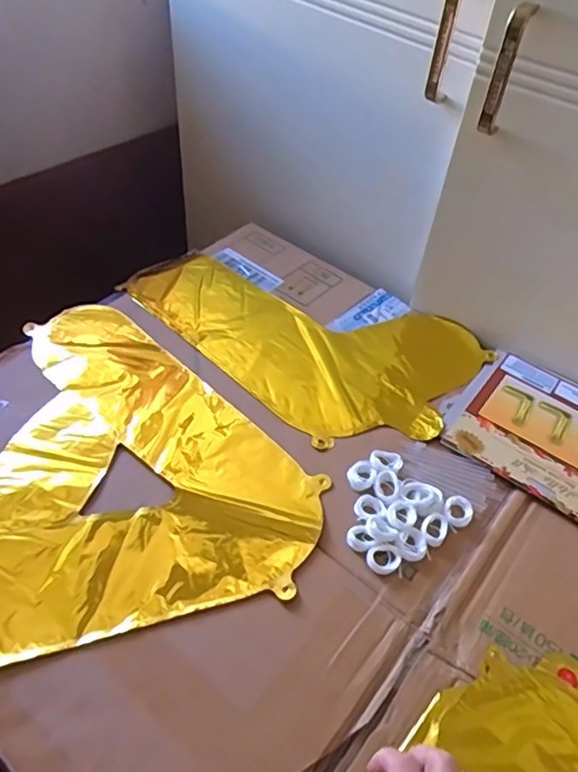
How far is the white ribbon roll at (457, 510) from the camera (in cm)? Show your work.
Opposite edges: (458, 495), (458, 528)
Real size ~ 2.9 cm
Size in pixels = 528 - 495 = 33 px
Focal length ~ 580 px
Depth = focal length * real size / size in pixels = 580 * 2.9 / 33 = 51.0 cm
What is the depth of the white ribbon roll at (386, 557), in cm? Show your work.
Opposite edges: (365, 559), (402, 559)
Real size ~ 2.9 cm
Size in pixels = 402 - 365 = 37 px
Depth = focal length * real size / size in pixels = 580 * 2.9 / 37 = 45.5 cm
